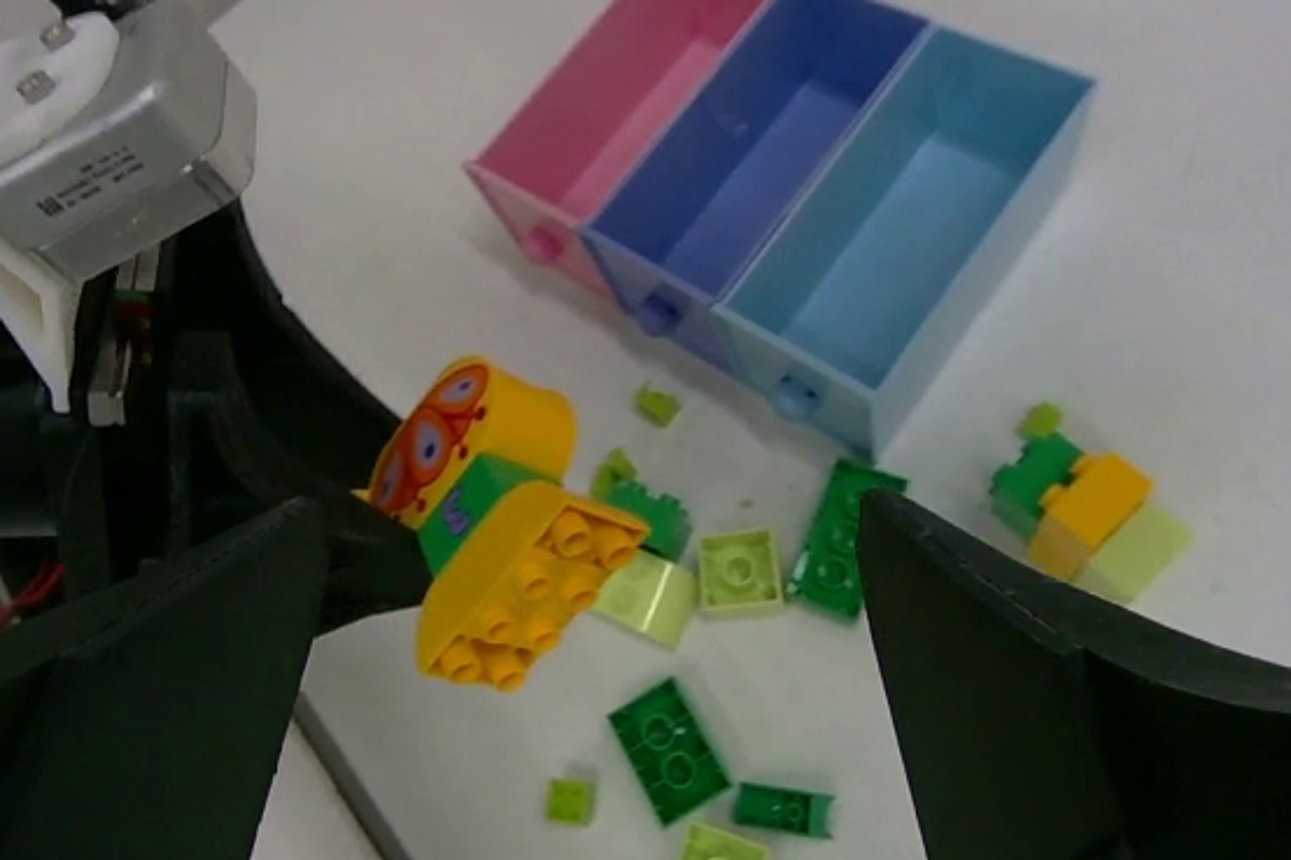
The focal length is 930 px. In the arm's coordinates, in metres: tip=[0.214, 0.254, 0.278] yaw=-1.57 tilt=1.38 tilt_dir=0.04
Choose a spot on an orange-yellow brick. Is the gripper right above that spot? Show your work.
Orange-yellow brick: at (1087, 509)
Going straight down, the gripper lands at: (763, 737)
Offset right in the picture ~ 0.122 m
Offset up in the picture ~ 0.059 m
Picture right, in the arm's axes = (cos(yaw), sin(yaw)) = (cos(-1.57), sin(-1.57)) = (0.001, -1.000)
Picture up, in the arm's axes = (-sin(yaw), cos(yaw)) = (1.000, 0.001)
Move = offset right * picture right + offset up * picture up = 0.122 * (0.001, -1.000) + 0.059 * (1.000, 0.001) = (0.059, -0.122) m
New position = tip + move = (0.214, 0.254) + (0.059, -0.122) = (0.273, 0.132) m
Distance to move = sqrt(0.059**2 + (-0.122)**2) = 0.136 m
Lined up (within 0.02 m)? 0.136 >= 0.02, so no
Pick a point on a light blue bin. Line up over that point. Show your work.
Light blue bin: at (847, 311)
Going straight down, the gripper lands at: (763, 737)
Offset right in the picture ~ 0.056 m
Offset up in the picture ~ 0.184 m
Picture right, in the arm's axes = (cos(yaw), sin(yaw)) = (cos(-1.57), sin(-1.57)) = (0.001, -1.000)
Picture up, in the arm's axes = (-sin(yaw), cos(yaw)) = (1.000, 0.001)
Move = offset right * picture right + offset up * picture up = 0.056 * (0.001, -1.000) + 0.184 * (1.000, 0.001) = (0.184, -0.056) m
New position = tip + move = (0.214, 0.254) + (0.184, -0.056) = (0.398, 0.198) m
Distance to move = sqrt(0.184**2 + (-0.056)**2) = 0.192 m
Lined up to begin with (within 0.02 m)? 0.192 >= 0.02, so no
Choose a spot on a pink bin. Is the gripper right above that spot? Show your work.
Pink bin: at (579, 136)
Going straight down, the gripper lands at: (763, 737)
Offset right in the picture ~ -0.067 m
Offset up in the picture ~ 0.297 m
Picture right, in the arm's axes = (cos(yaw), sin(yaw)) = (cos(-1.57), sin(-1.57)) = (0.001, -1.000)
Picture up, in the arm's axes = (-sin(yaw), cos(yaw)) = (1.000, 0.001)
Move = offset right * picture right + offset up * picture up = -0.067 * (0.001, -1.000) + 0.297 * (1.000, 0.001) = (0.297, 0.067) m
New position = tip + move = (0.214, 0.254) + (0.297, 0.067) = (0.511, 0.321) m
Distance to move = sqrt(0.297**2 + 0.067**2) = 0.304 m
Lined up (within 0.02 m)? 0.304 >= 0.02, so no
